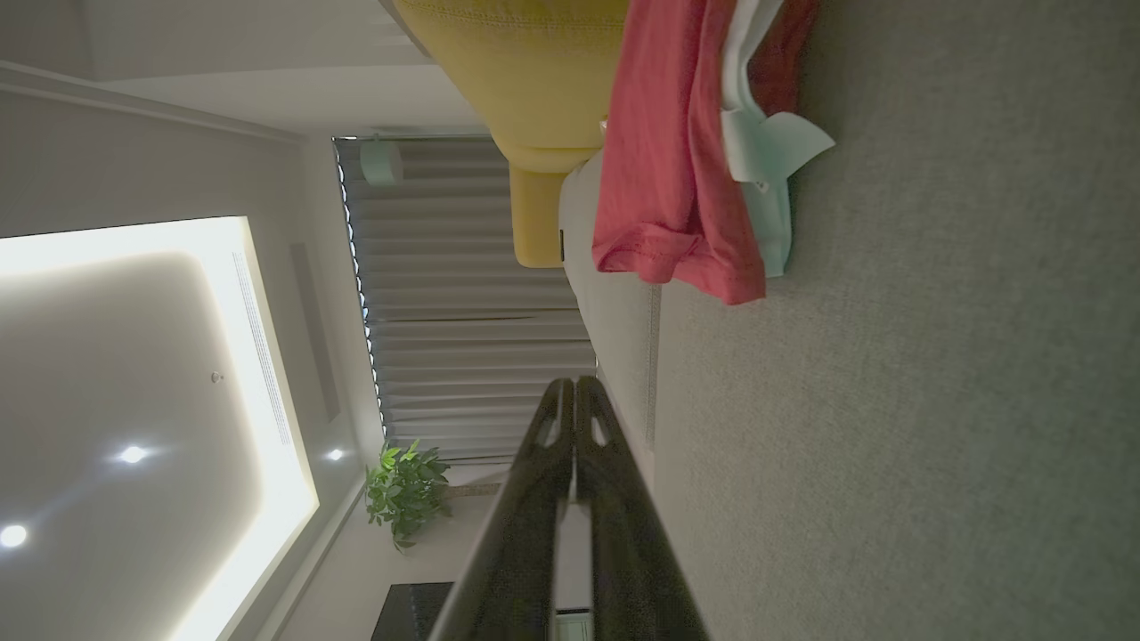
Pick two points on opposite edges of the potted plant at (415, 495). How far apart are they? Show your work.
Real size: about 64.0 cm
Edges: (365, 495), (443, 495)
Size in pixels = 443 - 365 = 78 px
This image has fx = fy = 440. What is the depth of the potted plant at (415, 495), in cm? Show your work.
Depth = focal length * real size / size in pixels = 440 * 64.0 / 78 = 361.0 cm
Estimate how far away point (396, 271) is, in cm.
378.0
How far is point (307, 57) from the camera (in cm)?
157.1
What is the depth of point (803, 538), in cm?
18.9
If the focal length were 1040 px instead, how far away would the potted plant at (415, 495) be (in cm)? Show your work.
Depth = focal length * real size / size in pixels = 1040 * 64.0 / 78 = 853.3 cm
